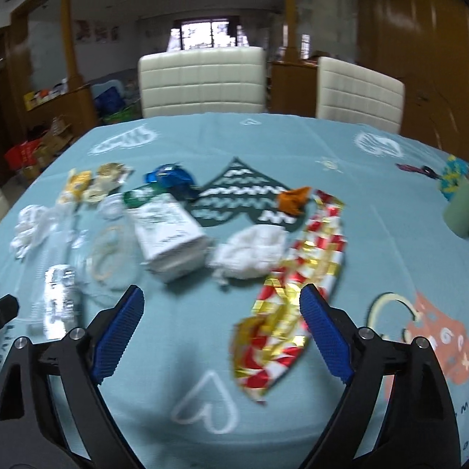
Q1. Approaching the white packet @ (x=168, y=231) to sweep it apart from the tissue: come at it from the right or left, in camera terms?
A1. Right

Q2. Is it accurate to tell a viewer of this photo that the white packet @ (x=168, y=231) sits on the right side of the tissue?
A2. No

